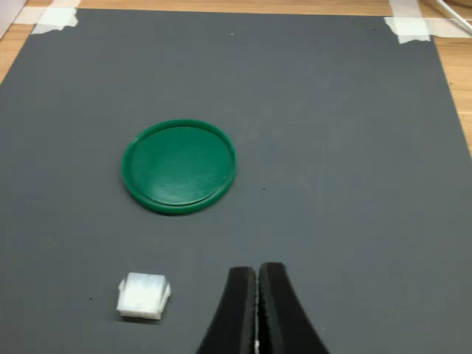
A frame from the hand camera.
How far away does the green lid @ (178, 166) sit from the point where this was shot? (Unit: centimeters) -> 33.7 centimeters
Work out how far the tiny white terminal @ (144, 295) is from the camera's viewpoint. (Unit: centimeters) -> 26.6 centimeters
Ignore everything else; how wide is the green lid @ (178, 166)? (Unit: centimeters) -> 8.5 centimeters
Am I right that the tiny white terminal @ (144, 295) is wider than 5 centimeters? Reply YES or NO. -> NO
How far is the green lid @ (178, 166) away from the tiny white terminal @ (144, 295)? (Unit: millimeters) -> 106 millimeters
